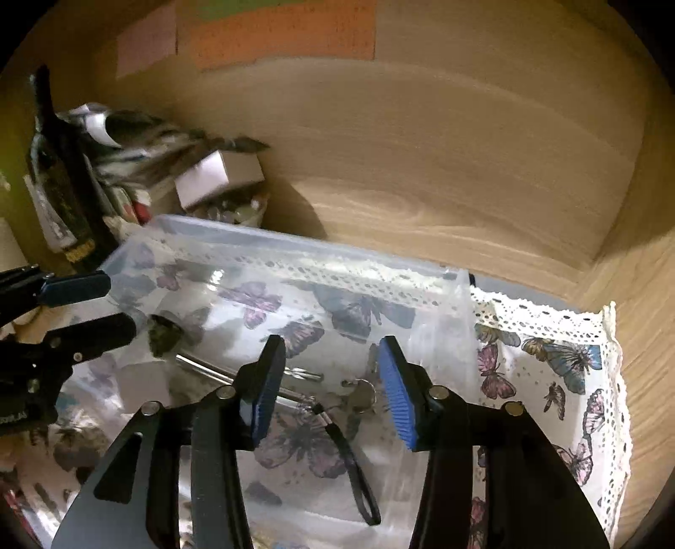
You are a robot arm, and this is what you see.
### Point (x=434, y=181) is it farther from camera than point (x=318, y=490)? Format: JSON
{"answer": true}

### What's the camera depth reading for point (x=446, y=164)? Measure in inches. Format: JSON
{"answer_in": 8.6}

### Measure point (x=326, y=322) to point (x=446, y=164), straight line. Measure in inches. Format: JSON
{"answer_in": 7.4}

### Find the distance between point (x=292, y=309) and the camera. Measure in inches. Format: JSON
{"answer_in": 8.6}

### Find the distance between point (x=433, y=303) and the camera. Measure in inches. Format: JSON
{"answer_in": 8.7}

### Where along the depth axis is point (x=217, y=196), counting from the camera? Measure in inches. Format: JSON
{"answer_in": 9.5}

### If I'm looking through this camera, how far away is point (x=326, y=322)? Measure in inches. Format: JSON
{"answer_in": 8.3}

